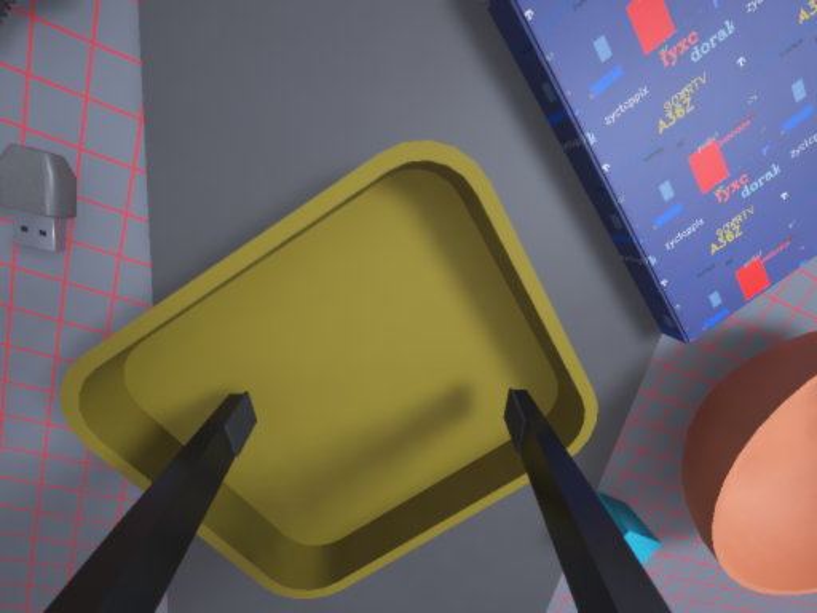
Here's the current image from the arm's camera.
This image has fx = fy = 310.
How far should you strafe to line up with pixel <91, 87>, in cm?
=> Left by 9.0 centimetres
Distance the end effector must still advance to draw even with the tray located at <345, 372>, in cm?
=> Roughly 1.1 centimetres
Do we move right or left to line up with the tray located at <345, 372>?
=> Left
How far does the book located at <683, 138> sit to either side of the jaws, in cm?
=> Right by 10.9 centimetres
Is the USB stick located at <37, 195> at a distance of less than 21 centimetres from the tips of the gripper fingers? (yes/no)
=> Yes
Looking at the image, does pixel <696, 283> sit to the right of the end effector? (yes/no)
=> Yes
